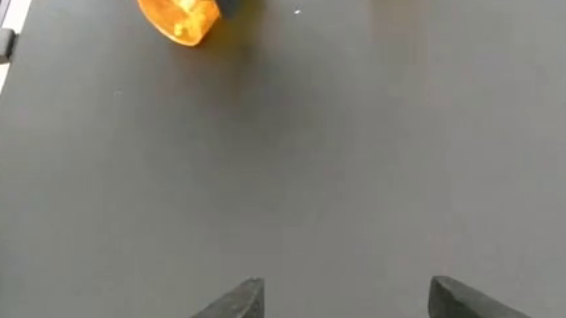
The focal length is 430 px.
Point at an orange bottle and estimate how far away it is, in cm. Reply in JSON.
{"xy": [178, 5], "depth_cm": 22.2}
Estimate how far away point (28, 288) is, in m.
0.190
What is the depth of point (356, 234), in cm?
17.9
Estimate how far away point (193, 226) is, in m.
0.192
